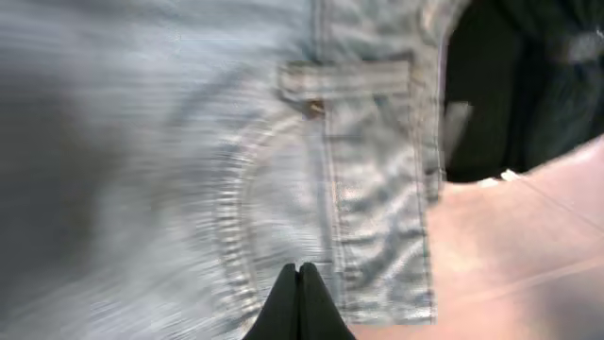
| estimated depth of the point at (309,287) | 7.5 centimeters |
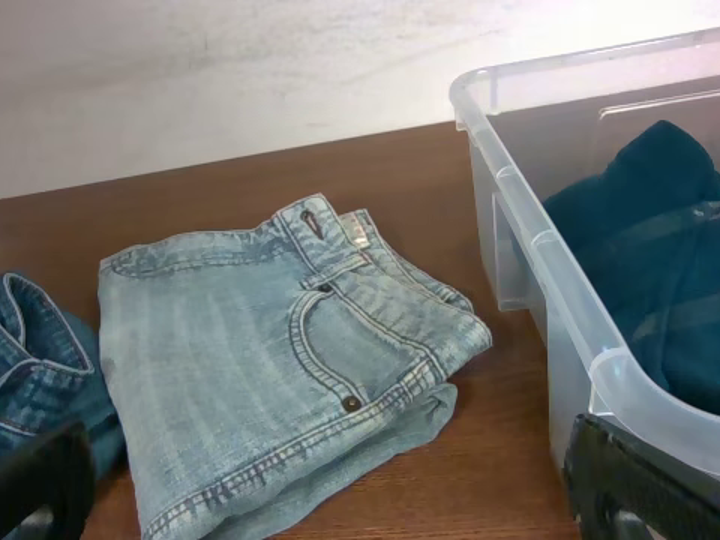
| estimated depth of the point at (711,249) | 23.9 centimeters |
